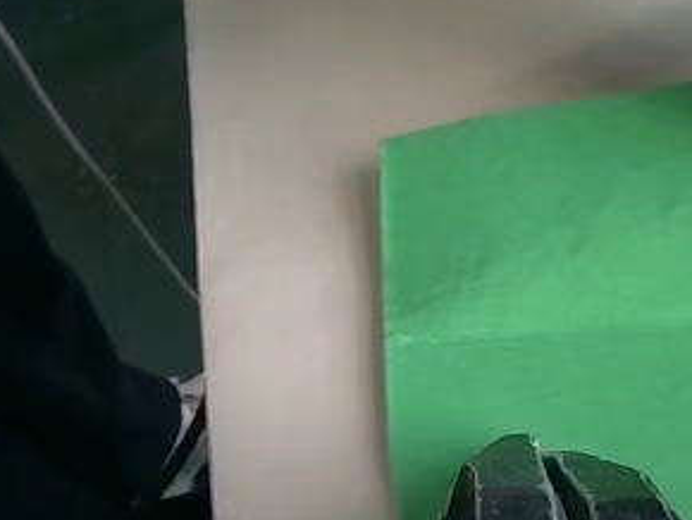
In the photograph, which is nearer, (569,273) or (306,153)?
(569,273)

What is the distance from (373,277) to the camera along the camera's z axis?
0.137 meters

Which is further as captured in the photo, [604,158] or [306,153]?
[306,153]

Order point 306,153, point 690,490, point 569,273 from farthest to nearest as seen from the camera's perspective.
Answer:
point 306,153
point 569,273
point 690,490

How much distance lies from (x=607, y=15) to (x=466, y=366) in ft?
0.241

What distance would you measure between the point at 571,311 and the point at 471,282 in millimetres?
14

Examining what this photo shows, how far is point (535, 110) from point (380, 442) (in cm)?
5.6

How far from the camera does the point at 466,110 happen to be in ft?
0.497

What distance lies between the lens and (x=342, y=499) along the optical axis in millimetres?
116

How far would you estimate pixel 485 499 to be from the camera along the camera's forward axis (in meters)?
0.073

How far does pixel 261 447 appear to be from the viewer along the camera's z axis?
4.88 inches

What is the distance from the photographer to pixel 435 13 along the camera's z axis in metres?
0.169

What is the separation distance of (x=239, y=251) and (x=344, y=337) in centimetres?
2.6

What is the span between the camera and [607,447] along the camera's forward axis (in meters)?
0.103

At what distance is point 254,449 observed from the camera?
4.89 inches

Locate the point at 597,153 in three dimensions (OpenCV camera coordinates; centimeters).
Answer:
(3.5, -1.5, 13.0)

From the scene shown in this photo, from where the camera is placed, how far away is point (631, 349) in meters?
0.110

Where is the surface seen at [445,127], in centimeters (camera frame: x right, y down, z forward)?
(1.5, -2.0, 14.3)

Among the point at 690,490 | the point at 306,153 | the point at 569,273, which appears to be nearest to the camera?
the point at 690,490

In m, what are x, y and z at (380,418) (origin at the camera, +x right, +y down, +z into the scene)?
(0.005, 0.021, 0.122)

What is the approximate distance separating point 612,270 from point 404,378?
0.030 meters
